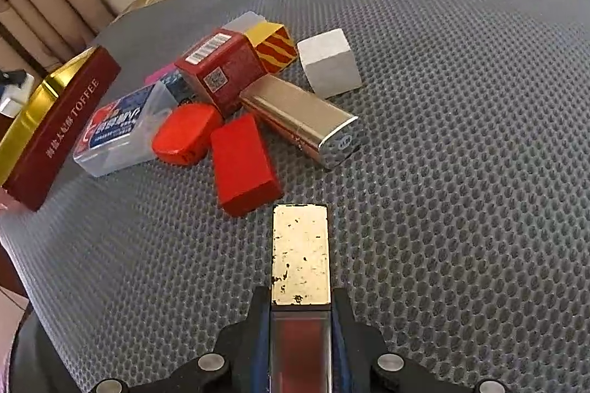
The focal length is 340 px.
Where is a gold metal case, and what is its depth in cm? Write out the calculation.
Pixel: (303, 115)
Edge pixels: (286, 138), (317, 96)
Span in the image = √((317 − 286)² + (138 − 96)²) = 52 px
Physical span ≈ 3.1 cm
Depth = focal length × physical span ÷ span in the image = 340 × 3.1 ÷ 52 = 20.3 cm
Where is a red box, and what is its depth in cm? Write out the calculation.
Pixel: (242, 162)
Edge pixels: (214, 177), (269, 155)
Span in the image = √((269 − 214)² + (177 − 155)²) = 59 px
Physical span ≈ 3.6 cm
Depth = focal length × physical span ÷ span in the image = 340 × 3.6 ÷ 59 = 20.7 cm
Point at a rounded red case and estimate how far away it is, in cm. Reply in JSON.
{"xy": [185, 132], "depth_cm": 23.3}
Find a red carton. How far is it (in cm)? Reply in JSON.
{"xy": [223, 69], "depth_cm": 22.3}
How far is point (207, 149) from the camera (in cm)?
23.6
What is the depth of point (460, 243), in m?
0.149
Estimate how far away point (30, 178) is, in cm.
29.3
